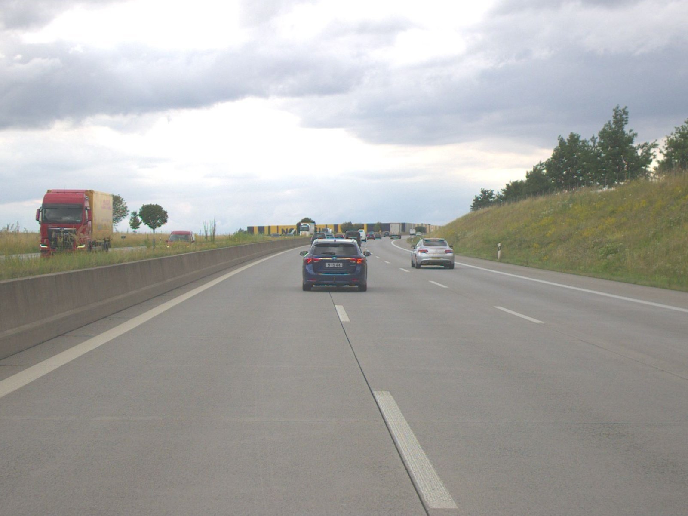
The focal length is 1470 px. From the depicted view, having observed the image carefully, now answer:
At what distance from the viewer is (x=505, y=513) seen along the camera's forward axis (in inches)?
323

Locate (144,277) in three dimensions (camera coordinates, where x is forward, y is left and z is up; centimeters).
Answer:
(3207, 434, -43)

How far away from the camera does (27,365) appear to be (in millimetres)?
16733

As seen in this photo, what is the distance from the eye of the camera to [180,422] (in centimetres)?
1203

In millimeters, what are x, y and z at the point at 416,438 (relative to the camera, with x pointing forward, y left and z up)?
(11195, -546, -1359)

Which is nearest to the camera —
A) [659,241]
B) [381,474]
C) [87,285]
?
[381,474]

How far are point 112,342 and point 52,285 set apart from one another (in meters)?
1.33

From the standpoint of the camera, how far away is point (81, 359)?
17937 millimetres

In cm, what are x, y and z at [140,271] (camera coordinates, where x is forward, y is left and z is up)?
(3138, 434, -29)

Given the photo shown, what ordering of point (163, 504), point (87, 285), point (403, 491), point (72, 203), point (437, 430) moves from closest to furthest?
point (163, 504) < point (403, 491) < point (437, 430) < point (87, 285) < point (72, 203)

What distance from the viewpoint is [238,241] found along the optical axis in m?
69.5

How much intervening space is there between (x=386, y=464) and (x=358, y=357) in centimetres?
861

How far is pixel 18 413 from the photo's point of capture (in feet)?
40.4

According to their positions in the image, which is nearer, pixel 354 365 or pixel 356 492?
pixel 356 492

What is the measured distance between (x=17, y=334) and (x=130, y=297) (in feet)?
35.4

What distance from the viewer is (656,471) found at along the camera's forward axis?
9.73 m

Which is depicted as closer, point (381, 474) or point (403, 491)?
point (403, 491)

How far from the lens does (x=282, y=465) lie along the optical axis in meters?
9.86

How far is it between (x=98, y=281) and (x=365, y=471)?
16.5 metres

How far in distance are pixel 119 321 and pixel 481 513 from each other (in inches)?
689

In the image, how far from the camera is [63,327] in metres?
21.3

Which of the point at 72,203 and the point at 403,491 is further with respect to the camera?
the point at 72,203

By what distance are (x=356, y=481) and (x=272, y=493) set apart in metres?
0.70
